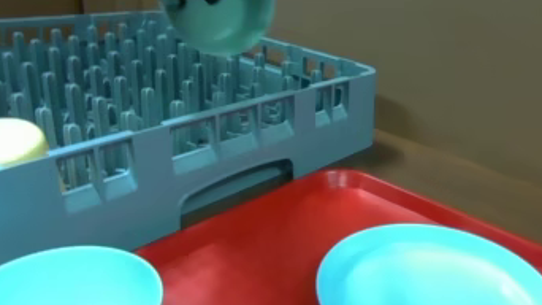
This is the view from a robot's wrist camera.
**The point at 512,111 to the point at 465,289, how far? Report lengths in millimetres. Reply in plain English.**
The point at 512,111 and the point at 465,289 sit about 287 mm from each other.

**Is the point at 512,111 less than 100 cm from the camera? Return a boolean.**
True

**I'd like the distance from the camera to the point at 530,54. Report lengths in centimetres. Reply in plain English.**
Seen from the camera, the point at 530,54 lies at a depth of 55.7 cm.

